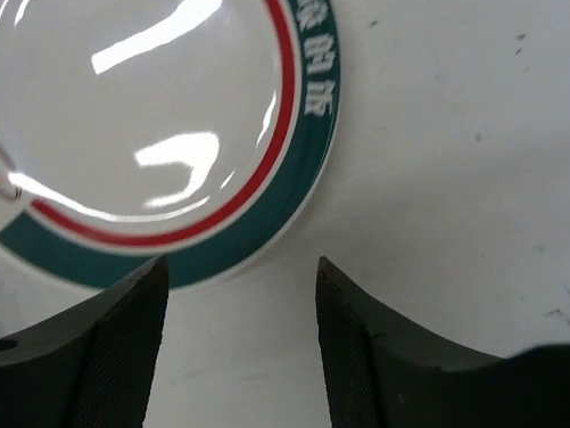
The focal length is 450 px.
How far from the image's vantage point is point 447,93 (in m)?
0.214

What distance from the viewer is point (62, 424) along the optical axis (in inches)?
2.66

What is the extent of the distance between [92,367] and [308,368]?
189mm

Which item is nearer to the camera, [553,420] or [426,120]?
[553,420]

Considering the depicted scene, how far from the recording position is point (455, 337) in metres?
0.245

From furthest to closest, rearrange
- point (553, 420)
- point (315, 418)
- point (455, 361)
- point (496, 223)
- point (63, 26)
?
point (315, 418)
point (496, 223)
point (63, 26)
point (455, 361)
point (553, 420)

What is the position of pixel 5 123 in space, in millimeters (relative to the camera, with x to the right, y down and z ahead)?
(-141, -45, 215)

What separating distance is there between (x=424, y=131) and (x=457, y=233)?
55 millimetres

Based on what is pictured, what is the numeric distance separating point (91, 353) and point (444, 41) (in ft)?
0.652

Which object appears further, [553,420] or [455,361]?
[455,361]

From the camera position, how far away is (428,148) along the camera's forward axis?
8.69 inches

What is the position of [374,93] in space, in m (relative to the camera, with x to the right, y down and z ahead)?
(0.043, -0.057, 0.215)

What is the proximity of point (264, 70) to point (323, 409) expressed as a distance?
0.624ft

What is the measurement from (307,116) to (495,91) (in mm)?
91

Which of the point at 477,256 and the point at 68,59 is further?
the point at 477,256

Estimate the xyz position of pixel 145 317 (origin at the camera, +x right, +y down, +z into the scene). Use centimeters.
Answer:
(-3.7, 2.7, 11.6)

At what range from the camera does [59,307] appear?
249mm

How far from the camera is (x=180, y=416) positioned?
0.865 feet

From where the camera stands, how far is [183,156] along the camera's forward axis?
216 millimetres

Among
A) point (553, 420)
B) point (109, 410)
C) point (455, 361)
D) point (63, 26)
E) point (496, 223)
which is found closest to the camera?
point (553, 420)

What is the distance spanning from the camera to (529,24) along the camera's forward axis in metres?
0.206

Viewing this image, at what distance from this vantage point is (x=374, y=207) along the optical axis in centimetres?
22.9

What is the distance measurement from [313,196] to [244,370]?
109 millimetres
